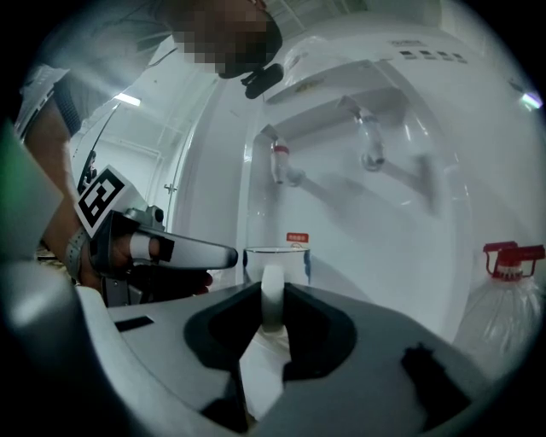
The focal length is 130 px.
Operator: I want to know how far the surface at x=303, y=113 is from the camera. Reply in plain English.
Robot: Roughly 15.4 cm.
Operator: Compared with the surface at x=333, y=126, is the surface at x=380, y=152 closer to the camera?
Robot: yes
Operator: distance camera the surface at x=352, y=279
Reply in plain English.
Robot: 12.4 cm or so.
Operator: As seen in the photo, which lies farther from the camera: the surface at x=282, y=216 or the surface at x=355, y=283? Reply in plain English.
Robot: I think the surface at x=282, y=216.
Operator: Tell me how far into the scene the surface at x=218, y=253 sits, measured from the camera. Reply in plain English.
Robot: It's about 11.9 cm away.
